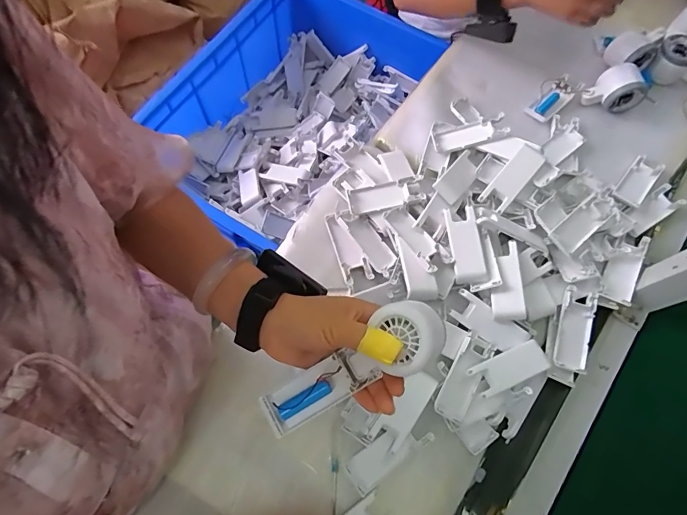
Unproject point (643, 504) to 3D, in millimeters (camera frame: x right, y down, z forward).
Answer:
(487, 400, 678)

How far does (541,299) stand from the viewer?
54.3 centimetres

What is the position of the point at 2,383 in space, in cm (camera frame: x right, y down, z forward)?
(-17.1, 6.3, 21.0)

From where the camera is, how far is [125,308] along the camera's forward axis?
0.284 meters

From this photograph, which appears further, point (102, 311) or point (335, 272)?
point (335, 272)

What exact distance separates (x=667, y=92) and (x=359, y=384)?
715 millimetres

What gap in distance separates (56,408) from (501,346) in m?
0.454

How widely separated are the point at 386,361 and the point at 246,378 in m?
0.264

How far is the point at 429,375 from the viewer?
1.689ft

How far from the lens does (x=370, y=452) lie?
0.477 m

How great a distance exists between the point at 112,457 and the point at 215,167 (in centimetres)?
61.5

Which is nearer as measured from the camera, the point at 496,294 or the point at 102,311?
the point at 102,311

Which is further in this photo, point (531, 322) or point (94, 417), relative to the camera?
point (531, 322)

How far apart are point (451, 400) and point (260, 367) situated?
0.234 meters

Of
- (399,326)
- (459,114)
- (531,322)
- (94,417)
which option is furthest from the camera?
(459,114)

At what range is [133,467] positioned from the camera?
0.364m

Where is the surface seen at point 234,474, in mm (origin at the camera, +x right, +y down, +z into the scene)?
(-127, 254, 489)

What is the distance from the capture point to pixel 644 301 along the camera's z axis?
54.4 cm

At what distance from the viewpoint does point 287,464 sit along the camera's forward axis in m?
0.489

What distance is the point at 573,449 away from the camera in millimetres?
515

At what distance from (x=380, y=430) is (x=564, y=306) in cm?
27.9

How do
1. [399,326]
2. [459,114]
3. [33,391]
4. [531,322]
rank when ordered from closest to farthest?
[33,391]
[399,326]
[531,322]
[459,114]

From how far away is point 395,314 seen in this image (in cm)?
33.3
